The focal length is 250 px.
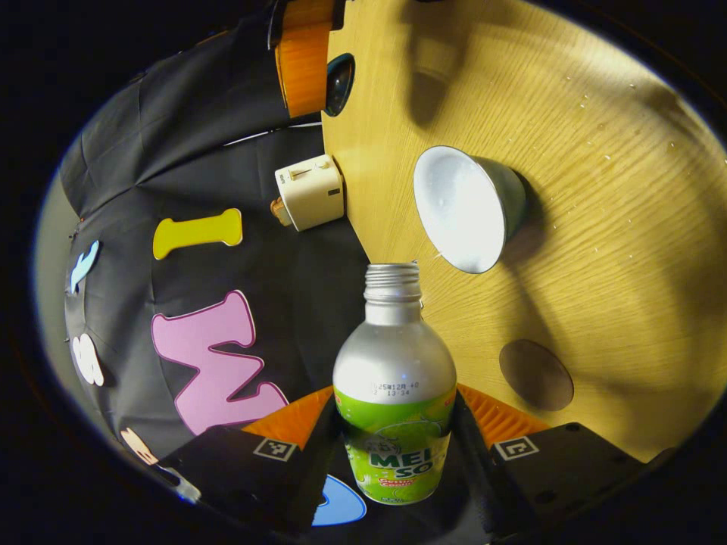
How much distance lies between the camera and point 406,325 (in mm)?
94

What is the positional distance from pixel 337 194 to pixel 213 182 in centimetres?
39.1

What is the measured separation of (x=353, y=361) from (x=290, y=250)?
545mm

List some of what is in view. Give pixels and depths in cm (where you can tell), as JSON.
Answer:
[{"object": "round brown coaster", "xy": [535, 375]}, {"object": "white teacup", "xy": [469, 209]}, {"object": "silver bottle", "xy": [394, 378], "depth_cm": 8.1}]

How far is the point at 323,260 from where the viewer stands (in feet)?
1.951

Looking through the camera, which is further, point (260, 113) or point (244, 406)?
point (260, 113)

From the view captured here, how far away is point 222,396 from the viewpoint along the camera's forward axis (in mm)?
378

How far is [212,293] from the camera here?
19.59 inches

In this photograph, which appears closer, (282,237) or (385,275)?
(385,275)

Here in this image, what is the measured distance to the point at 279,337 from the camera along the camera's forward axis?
47.6 centimetres

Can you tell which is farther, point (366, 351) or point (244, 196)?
point (244, 196)

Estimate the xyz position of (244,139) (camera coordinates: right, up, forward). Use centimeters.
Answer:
(-36.2, 43.4, 54.6)

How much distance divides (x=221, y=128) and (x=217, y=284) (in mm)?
492

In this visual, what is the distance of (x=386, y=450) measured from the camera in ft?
0.263

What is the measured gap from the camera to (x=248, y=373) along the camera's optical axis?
417mm

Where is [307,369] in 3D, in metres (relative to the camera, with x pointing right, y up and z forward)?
(-0.120, -0.223, 0.450)

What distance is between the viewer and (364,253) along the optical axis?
61.3 cm

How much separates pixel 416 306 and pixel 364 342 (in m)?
0.027
